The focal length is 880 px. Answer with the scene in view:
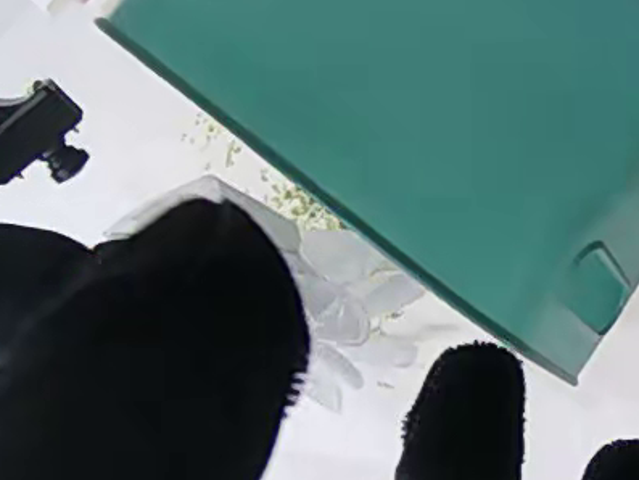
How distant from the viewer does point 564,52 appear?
317 millimetres

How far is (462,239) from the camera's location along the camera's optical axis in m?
0.310

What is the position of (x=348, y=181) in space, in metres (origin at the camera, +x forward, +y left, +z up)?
(0.333, -0.012, 0.021)

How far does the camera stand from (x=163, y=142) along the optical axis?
951 mm

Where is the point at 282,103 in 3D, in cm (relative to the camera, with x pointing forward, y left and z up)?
(35.9, 1.1, 5.0)

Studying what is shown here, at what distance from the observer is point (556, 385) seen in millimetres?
655

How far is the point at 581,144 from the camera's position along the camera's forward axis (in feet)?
1.021

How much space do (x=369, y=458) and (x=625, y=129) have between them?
0.463 metres

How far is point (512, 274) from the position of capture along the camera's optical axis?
31.4 cm

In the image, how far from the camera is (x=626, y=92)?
1.026ft

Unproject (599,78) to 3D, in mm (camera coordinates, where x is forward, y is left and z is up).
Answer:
(311, -100, 58)

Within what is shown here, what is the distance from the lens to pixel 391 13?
13.93 inches

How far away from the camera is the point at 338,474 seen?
2.388 feet
